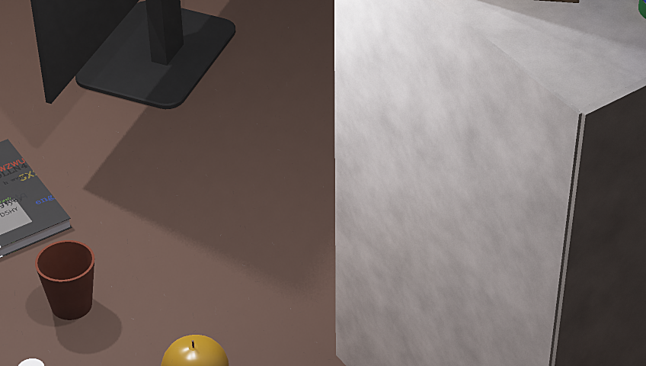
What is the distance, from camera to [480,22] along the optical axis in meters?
1.48

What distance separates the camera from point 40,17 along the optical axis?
81.87 inches

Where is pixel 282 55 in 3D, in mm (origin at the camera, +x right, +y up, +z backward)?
(-60, 186, -2449)

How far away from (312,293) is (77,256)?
29.4 centimetres

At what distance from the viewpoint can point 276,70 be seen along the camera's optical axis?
2.42m

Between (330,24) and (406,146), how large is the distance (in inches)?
34.39

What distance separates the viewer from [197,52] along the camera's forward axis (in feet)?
8.00

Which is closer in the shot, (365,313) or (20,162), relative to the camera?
(365,313)

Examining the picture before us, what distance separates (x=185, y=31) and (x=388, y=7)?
36.89 inches

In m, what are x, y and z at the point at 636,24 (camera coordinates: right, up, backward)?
(0.277, 0.139, -1.479)

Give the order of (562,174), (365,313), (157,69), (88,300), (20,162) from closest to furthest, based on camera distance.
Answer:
(562,174)
(365,313)
(88,300)
(20,162)
(157,69)

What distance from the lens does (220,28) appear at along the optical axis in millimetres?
2482

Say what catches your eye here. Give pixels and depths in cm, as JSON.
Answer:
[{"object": "cup", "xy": [67, 277], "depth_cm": 207.4}]

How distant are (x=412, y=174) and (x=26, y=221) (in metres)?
0.68

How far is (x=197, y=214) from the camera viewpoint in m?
2.19

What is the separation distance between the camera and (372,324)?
1.89 meters

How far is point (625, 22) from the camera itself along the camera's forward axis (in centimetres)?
148.2

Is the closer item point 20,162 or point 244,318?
point 244,318
